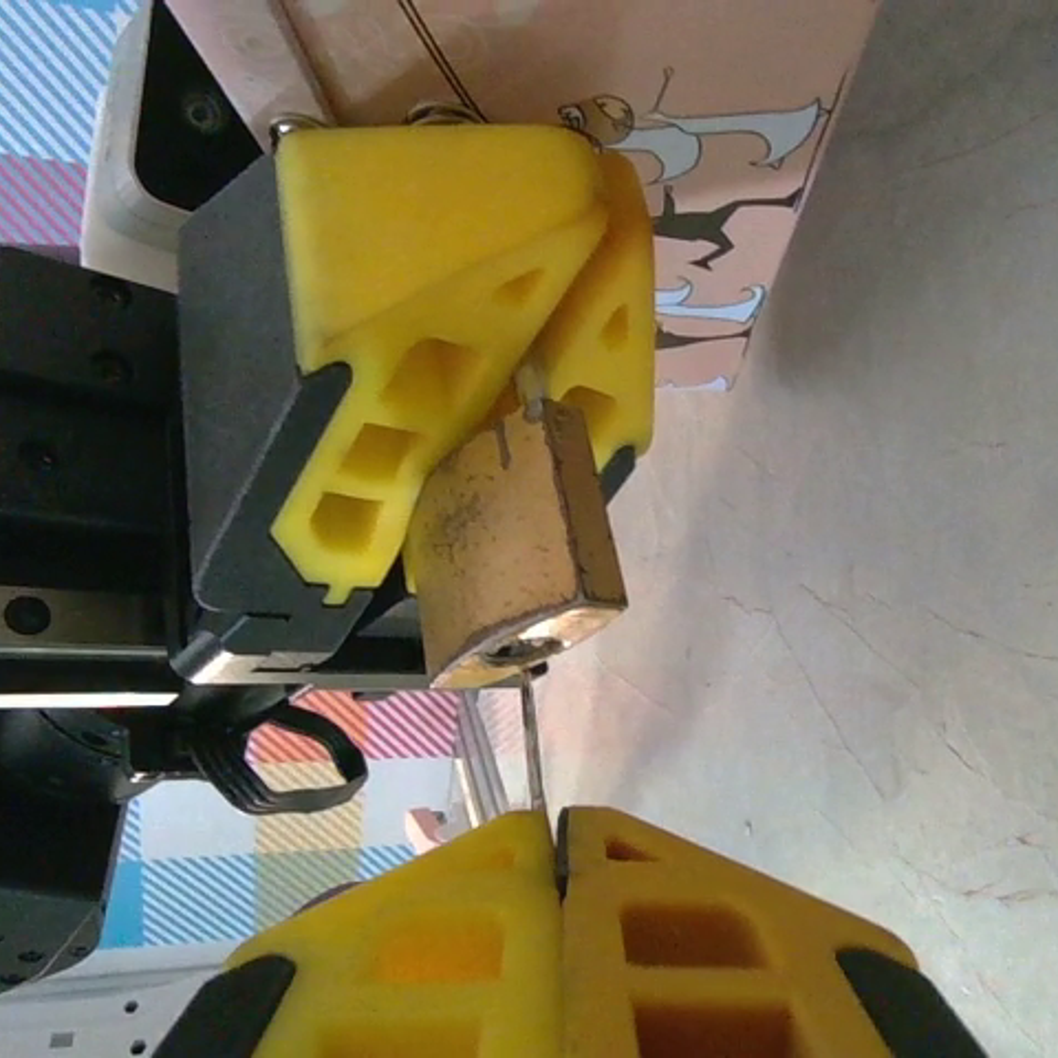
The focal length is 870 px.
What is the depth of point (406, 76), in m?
0.100
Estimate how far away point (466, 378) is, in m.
0.102
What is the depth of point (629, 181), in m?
0.100
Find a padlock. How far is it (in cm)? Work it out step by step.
Pixel: (510, 558)
Opposite edges: (481, 430), (534, 665)
Apparent size = √((534 − 481)² + (665 − 430)²) = 241 px
Physical size ≈ 2.9 cm
Depth = focal length × physical size ÷ apparent size = 870 × 2.9 ÷ 241 = 10.5 cm
